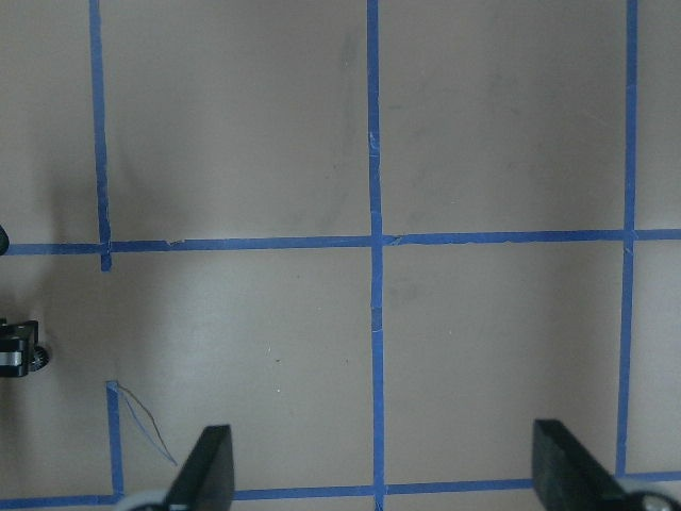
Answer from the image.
> The surface at [97, 159]: more than 30 inches from the lens or not? Return JSON.
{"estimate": false}
> How far does the surface at [453, 216] lie from the point of view of this shot (inches)? No need to be exact. Return JSON.
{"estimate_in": 18}
> How far from the camera would you say the surface at [34, 97] is (inches)? No need to be exact. Return JSON.
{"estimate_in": 17}
> How far does the camera sit from the surface at [326, 279] (inches)? No need to be exact. Return JSON.
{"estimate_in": 18}
> Work out how far the surface at [61, 332] is from the camera's viewpoint. I need it in inches. No need to be exact. Return JSON.
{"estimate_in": 18}
> Distance of the surface at [316, 125] from the lens (inches)? No need to be exact. Return JSON.
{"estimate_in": 17}
